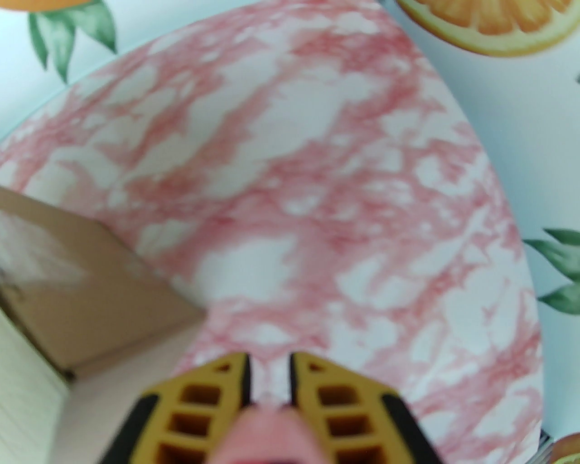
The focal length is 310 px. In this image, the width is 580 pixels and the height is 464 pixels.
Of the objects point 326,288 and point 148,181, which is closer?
point 326,288

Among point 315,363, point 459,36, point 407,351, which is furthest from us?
point 459,36

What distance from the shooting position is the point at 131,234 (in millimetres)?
234

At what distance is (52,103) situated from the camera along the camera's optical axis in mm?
273

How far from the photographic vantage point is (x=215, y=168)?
242mm

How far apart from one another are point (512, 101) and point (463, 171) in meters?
0.105

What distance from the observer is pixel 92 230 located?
0.202 m

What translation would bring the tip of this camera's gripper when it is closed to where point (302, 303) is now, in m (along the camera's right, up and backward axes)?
(0.020, -0.015, -0.128)

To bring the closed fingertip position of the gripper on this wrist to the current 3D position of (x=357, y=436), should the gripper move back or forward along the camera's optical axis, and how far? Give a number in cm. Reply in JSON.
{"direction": "back", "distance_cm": 4.4}

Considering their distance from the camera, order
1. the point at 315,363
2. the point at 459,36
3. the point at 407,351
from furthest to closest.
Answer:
1. the point at 459,36
2. the point at 407,351
3. the point at 315,363

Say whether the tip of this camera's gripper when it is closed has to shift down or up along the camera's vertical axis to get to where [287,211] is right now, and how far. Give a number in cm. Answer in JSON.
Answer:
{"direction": "up", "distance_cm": 5.3}

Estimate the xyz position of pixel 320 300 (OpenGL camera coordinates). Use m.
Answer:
(0.036, -0.061, -0.218)

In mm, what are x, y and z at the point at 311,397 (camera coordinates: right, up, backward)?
(10, -43, -62)

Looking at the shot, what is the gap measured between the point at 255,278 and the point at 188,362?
89 mm

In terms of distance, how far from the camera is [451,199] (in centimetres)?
22.8

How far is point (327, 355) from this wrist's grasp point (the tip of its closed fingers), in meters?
0.138

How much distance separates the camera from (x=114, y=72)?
0.891 ft

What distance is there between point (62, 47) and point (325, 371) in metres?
0.386

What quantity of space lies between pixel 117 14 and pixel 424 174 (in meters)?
0.357

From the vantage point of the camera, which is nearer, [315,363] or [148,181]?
[315,363]

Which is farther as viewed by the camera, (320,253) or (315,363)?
(320,253)

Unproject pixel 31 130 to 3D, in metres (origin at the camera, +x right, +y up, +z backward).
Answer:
(-0.302, 0.109, -0.267)

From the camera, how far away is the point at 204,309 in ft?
0.722

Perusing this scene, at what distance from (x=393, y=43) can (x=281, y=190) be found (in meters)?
0.210

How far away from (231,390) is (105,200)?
23.3cm

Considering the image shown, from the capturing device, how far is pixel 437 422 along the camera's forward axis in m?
0.189

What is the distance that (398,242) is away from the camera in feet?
0.734
